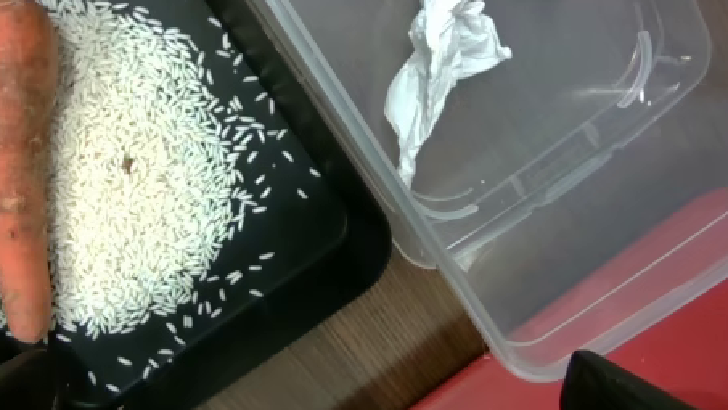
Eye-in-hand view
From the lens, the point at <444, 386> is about 0.293 m away.
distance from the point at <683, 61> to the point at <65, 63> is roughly 0.301 m
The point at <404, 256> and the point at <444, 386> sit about 0.080 m from each other.
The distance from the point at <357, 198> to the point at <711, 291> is 0.220 m.
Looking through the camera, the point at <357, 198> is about 0.251 m away.
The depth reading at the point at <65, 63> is 0.207 m.
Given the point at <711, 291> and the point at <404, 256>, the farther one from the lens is the point at <711, 291>.
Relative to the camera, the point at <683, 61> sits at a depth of 0.283 m.
